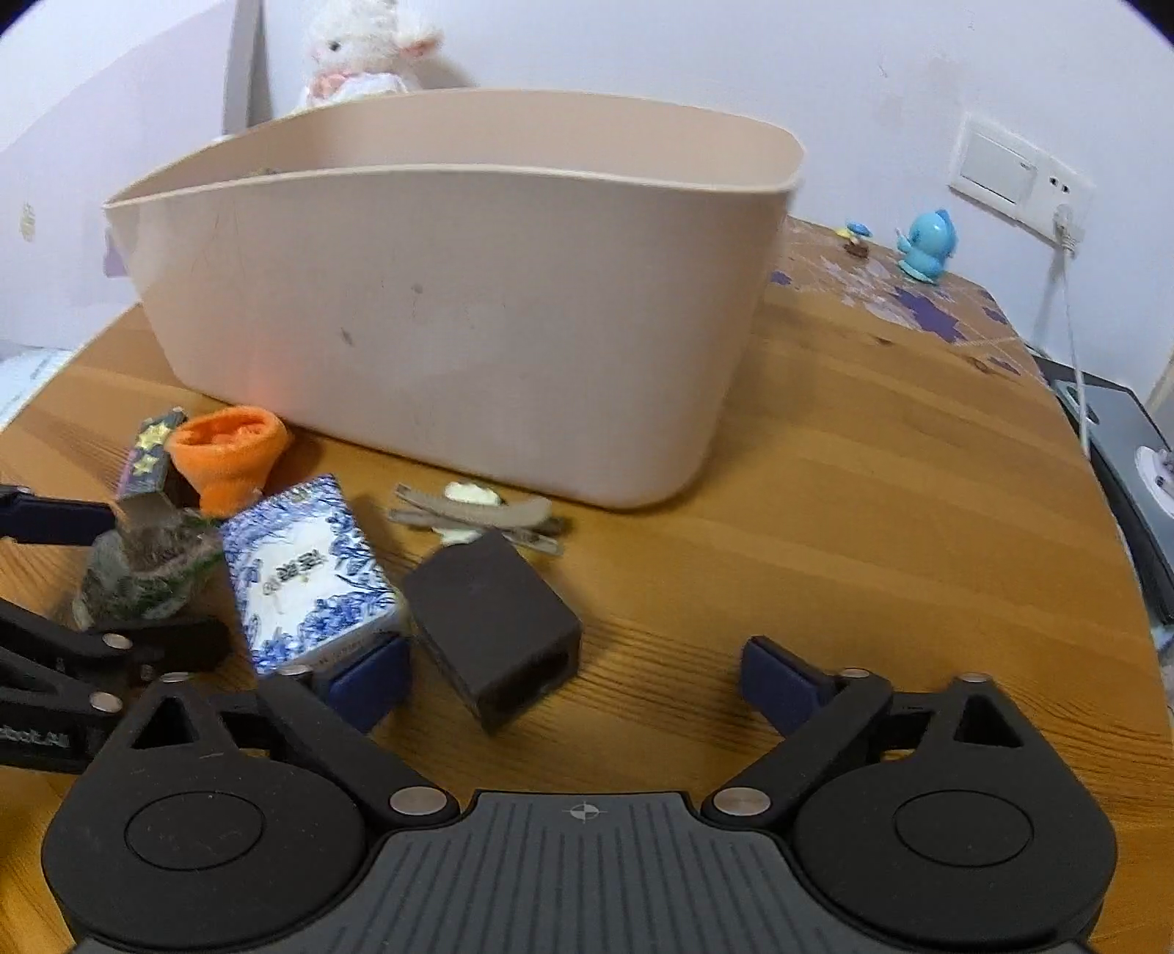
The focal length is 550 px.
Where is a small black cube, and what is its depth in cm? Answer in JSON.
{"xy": [499, 634], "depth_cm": 12.7}
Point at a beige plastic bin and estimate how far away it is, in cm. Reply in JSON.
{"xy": [515, 286], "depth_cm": 12.2}
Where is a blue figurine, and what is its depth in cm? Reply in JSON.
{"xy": [931, 243], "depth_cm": 35.7}
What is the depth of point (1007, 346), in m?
0.329
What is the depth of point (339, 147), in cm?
27.2
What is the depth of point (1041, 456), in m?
0.240
